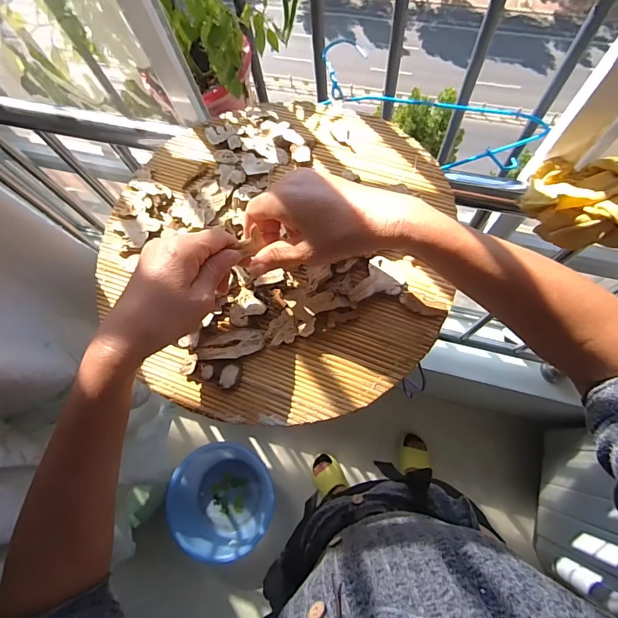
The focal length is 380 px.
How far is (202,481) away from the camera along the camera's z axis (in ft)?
4.807

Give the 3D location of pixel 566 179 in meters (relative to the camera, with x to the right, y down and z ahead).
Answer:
(0.279, -0.141, 0.414)

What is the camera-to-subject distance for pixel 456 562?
0.277 m

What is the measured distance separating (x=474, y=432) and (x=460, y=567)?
178.3 cm

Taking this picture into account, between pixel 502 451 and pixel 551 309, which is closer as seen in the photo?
pixel 551 309

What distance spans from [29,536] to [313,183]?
32.1 centimetres

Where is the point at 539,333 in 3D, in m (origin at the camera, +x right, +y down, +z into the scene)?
(0.177, 0.019, 0.292)

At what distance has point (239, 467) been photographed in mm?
1491

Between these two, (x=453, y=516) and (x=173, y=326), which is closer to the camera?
(x=173, y=326)

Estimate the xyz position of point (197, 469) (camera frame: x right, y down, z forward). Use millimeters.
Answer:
(-421, 609, 1443)

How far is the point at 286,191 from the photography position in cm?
27.3

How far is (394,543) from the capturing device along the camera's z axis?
12.90 inches

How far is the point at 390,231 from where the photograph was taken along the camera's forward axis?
0.849 feet

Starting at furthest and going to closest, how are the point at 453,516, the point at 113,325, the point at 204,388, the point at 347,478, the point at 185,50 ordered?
the point at 347,478
the point at 185,50
the point at 453,516
the point at 204,388
the point at 113,325

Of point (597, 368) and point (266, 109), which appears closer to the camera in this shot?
point (597, 368)

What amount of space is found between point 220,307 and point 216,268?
75 mm

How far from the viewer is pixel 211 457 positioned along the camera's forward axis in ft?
4.695

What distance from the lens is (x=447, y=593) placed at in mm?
255

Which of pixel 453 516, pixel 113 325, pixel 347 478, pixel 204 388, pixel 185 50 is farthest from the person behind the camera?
pixel 347 478

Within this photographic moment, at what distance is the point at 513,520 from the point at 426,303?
53.70 inches

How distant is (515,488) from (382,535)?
1.670 m

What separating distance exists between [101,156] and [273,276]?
55.8 cm

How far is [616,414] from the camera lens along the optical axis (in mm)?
260
